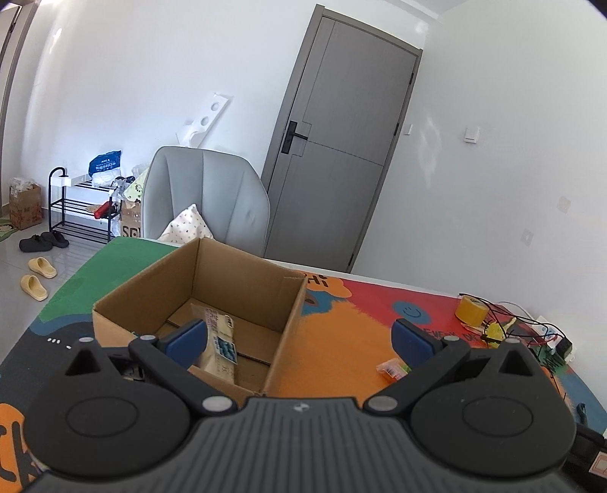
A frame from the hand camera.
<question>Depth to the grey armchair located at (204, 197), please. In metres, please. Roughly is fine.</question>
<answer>About 0.89 m.</answer>
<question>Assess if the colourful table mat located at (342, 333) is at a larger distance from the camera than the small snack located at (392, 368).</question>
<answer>yep</answer>
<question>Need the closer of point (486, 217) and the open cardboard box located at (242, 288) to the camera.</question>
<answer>The open cardboard box located at (242, 288), it seems.</answer>
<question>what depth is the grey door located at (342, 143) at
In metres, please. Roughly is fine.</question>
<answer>Its depth is about 1.81 m.</answer>
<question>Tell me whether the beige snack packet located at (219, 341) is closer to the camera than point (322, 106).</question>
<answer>yep</answer>
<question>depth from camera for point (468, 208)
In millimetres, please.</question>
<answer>It's 1093 mm away.</answer>
